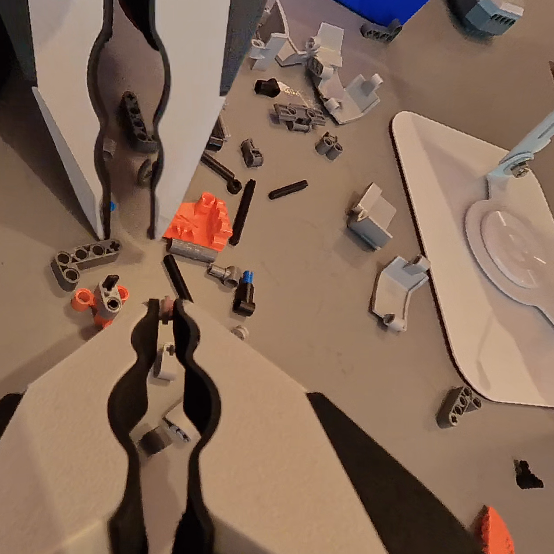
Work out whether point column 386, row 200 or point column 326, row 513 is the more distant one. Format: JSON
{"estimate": "point column 386, row 200"}
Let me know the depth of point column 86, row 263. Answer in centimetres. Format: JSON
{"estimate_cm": 18.9}
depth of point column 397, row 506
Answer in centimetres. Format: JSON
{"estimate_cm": 7.4}
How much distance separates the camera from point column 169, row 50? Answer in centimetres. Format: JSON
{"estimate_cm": 17.2}
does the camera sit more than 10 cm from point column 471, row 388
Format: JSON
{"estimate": true}
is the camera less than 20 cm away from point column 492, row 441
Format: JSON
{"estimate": false}
